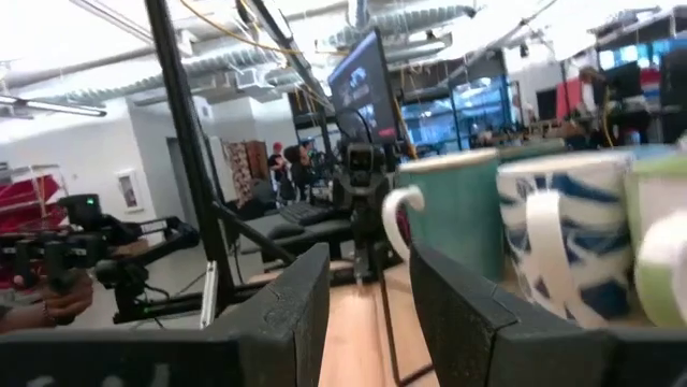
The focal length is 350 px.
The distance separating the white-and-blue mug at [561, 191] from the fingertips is 162 mm.
